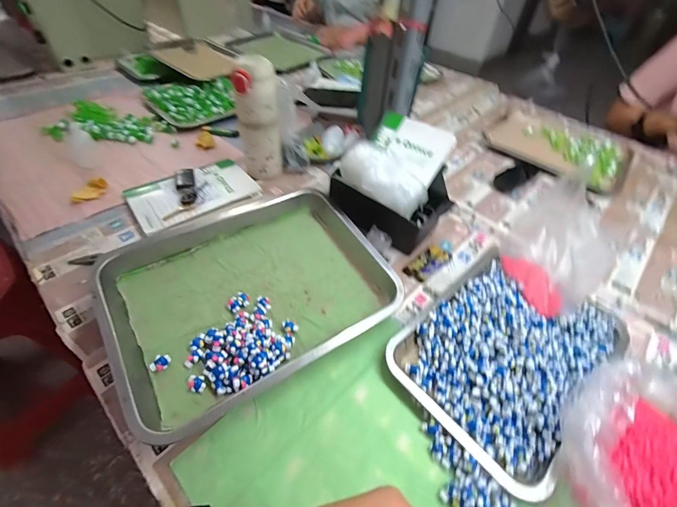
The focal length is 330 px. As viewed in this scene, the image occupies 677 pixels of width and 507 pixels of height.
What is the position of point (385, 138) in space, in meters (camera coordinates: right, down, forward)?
(0.086, -0.210, 0.591)

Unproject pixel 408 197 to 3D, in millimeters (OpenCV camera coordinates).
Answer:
(105, -83, 489)

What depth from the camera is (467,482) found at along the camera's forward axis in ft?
1.081

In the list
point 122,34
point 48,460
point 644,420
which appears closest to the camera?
point 644,420

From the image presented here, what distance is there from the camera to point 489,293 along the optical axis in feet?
1.507

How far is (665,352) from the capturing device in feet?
1.493

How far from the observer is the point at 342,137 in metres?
0.685

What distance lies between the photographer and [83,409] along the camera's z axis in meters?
0.993

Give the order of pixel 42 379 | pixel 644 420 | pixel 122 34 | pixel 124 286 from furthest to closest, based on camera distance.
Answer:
1. pixel 42 379
2. pixel 122 34
3. pixel 124 286
4. pixel 644 420

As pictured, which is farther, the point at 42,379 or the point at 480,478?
the point at 42,379

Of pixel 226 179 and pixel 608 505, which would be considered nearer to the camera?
pixel 608 505

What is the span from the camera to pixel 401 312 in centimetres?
47.6

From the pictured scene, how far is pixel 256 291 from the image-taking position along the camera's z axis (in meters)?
0.469

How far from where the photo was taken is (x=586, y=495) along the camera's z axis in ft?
0.997

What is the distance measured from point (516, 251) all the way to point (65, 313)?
0.644m

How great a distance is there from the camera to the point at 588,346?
42.6cm

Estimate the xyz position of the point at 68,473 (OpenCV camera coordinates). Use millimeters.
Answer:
(-773, 630, 946)

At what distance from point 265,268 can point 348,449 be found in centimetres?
26.5

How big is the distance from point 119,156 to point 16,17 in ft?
3.014

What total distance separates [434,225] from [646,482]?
0.396m

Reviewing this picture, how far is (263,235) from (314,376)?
0.241 metres

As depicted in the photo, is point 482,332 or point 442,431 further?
point 482,332

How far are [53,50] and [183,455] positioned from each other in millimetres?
1182
